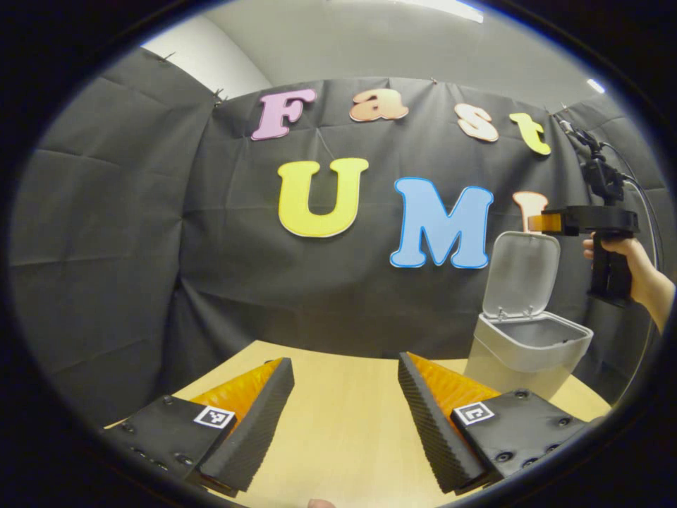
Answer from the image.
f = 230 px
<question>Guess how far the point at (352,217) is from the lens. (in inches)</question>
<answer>Approx. 29.7 inches.</answer>
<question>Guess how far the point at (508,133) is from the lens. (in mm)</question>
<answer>Approx. 630 millimeters.</answer>
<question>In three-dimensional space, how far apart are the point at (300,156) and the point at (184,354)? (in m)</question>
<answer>Approx. 1.194 meters.</answer>
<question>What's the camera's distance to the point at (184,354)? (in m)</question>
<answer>Approx. 0.842 meters.</answer>
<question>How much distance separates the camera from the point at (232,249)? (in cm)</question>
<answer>Approx. 84.0 centimeters.</answer>
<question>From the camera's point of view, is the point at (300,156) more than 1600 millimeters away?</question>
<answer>No.</answer>
